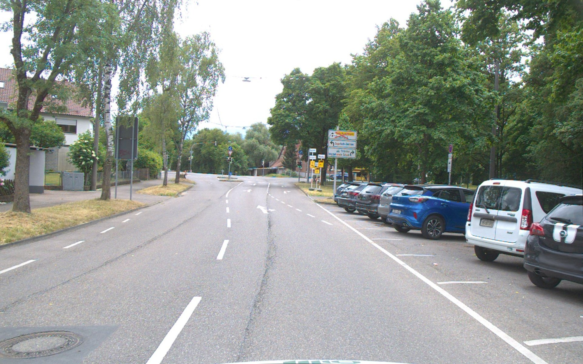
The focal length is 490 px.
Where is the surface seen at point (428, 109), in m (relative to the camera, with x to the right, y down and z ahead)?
(6.99, -3.49, 25.93)

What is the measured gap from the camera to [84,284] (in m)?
7.23

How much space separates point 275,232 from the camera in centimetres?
1394

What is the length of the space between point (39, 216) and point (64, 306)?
9.79m

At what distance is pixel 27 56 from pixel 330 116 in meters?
41.6

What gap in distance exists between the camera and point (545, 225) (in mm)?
7360

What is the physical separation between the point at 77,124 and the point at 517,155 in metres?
41.3

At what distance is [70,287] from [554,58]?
1450cm

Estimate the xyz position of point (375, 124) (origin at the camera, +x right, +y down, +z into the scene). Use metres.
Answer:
(4.41, -2.92, 27.43)

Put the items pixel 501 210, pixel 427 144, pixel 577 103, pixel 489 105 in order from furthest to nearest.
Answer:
1. pixel 489 105
2. pixel 427 144
3. pixel 577 103
4. pixel 501 210

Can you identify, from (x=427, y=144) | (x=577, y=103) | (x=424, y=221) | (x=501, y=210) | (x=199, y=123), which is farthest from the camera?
(x=199, y=123)

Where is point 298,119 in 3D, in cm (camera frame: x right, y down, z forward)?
(29, -628, 5458)

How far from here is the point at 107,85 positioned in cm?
2224

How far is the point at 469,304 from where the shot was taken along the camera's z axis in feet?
19.8

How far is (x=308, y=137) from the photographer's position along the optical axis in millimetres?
55272

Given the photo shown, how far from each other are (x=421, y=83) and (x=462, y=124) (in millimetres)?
3215

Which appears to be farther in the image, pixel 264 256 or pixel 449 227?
pixel 449 227

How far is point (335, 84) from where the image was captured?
182 feet

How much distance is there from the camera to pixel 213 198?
103ft

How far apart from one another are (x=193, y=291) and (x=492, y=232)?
5.88 metres

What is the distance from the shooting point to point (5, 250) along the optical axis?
35.5ft

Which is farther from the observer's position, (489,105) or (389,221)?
(489,105)
